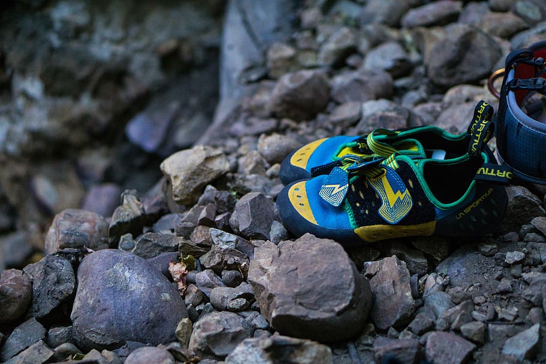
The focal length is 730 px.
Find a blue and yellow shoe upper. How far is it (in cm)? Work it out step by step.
Location: (402, 195)
Opposite edges: (280, 213), (509, 179)
Apparent span = sqrt((509 - 280)^2 + (213 - 179)^2) = 232 px
True span: about 24.3 cm
Depth = focal length * true span / apparent span = 730 * 24.3 / 232 = 76.5 cm
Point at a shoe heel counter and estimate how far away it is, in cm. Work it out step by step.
Location: (477, 213)
Opposite edges: (438, 234), (506, 195)
Apparent span = sqrt((506 - 438)^2 + (234 - 195)^2) = 78 px
True span: about 8.1 cm
Depth = focal length * true span / apparent span = 730 * 8.1 / 78 = 75.8 cm
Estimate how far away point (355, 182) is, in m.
0.783
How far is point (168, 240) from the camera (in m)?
0.863
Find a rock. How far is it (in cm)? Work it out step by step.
Location: (309, 289)
Opposite edges: (252, 260), (365, 318)
Apparent span = sqrt((365 - 252)^2 + (318 - 260)^2) = 127 px
True span: about 12.0 cm
Depth = focal length * true span / apparent span = 730 * 12.0 / 127 = 69.0 cm
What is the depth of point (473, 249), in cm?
77.3
